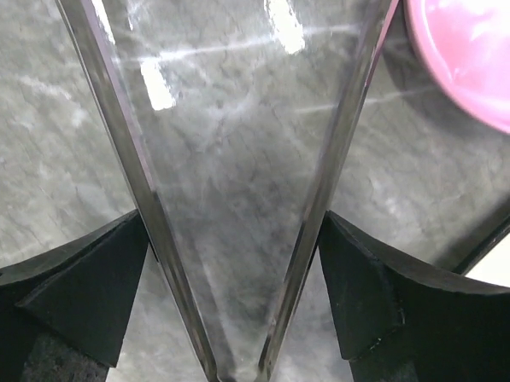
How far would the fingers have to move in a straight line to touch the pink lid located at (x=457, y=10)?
11.8 centimeters
